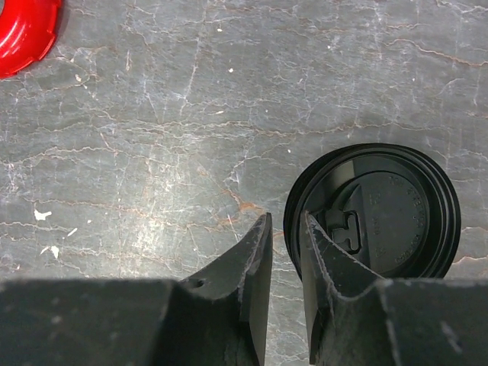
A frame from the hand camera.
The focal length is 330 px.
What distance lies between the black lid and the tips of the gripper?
Distance from the claw tips to the black lid is estimated at 0.060 m.
